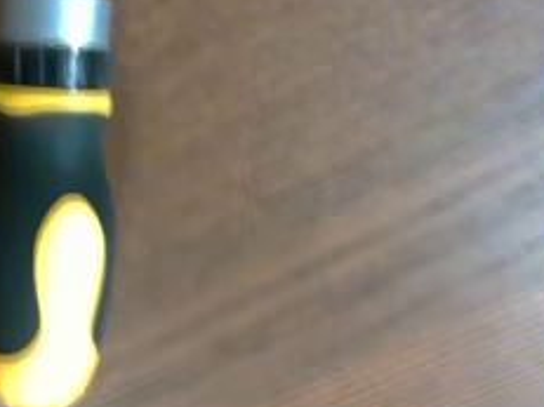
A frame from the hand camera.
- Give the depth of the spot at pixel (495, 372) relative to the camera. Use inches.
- 8.1 in
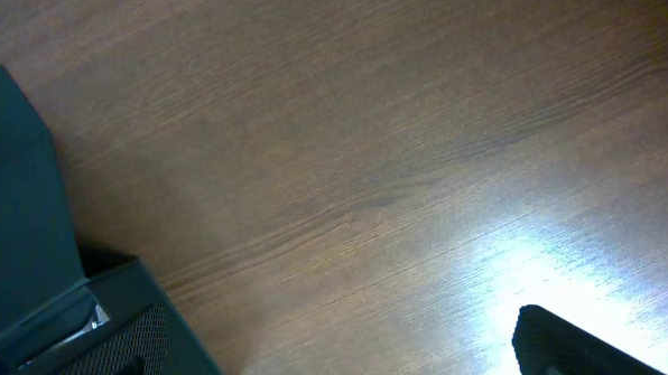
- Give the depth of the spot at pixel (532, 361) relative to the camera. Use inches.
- 3.4 in
